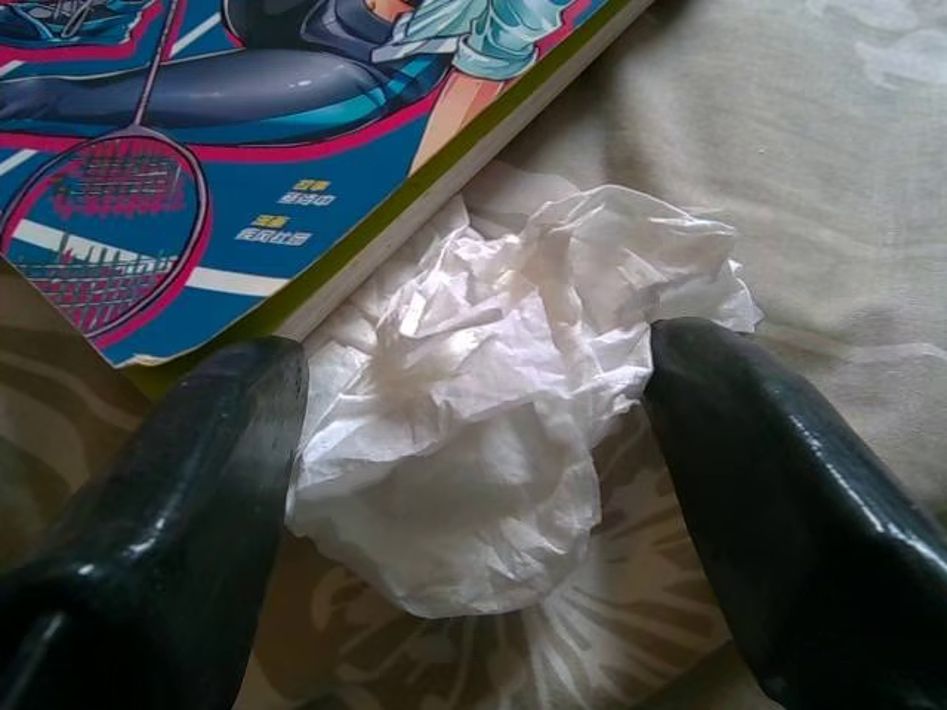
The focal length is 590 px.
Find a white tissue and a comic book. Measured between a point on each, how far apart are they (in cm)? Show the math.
White tissue: pixel (471, 376), depth ~ 8.4 cm
Comic book: pixel (215, 161), depth ~ 10.5 cm
Difference across the image ~ 5.9 cm
Depth difference = 10.5 - 8.4 = 2.1 cm
Total distance = sqrt(difference across the image**2 + depth difference**2) = sqrt(5.9**2 + 2.1**2) = 6.3 cm
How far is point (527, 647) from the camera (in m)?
0.087
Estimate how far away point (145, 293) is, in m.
0.092
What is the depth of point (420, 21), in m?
0.116
